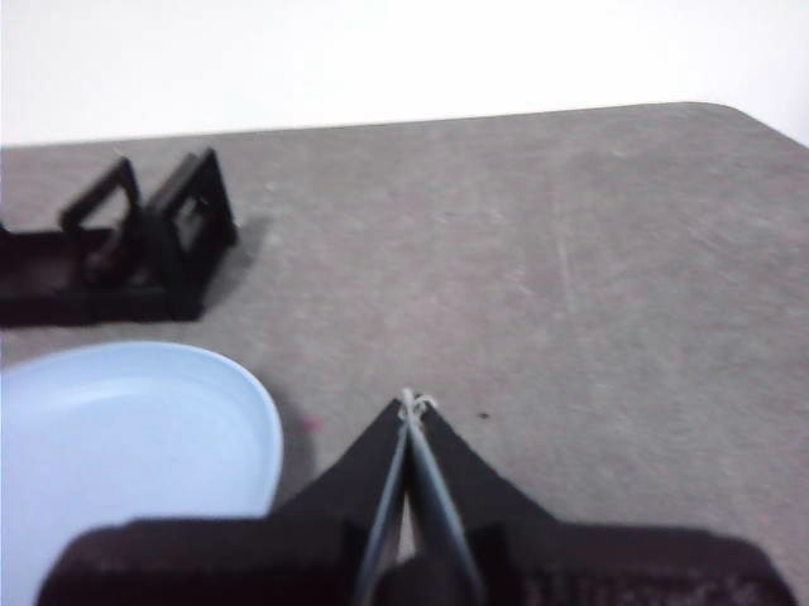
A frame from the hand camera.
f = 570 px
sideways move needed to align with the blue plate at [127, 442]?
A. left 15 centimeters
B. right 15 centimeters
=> A
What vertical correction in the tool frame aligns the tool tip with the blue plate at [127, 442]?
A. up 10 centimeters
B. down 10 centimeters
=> B
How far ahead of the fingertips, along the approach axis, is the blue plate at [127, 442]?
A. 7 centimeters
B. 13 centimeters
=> B
